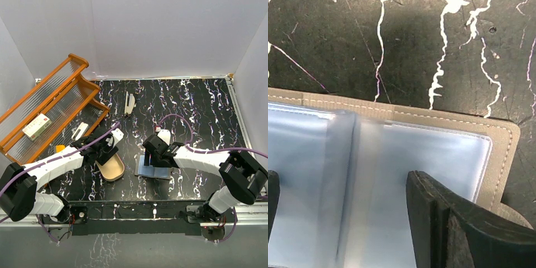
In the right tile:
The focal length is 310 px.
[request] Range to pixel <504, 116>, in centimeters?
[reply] around 14.7 centimeters
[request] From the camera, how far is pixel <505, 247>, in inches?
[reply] around 2.3 inches
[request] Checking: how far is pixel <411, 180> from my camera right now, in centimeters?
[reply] around 13.9 centimeters
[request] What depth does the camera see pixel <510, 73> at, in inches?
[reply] around 5.5 inches
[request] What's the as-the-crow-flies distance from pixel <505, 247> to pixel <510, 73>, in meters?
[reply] around 0.099 meters
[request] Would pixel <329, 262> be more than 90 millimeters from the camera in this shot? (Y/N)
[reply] Y
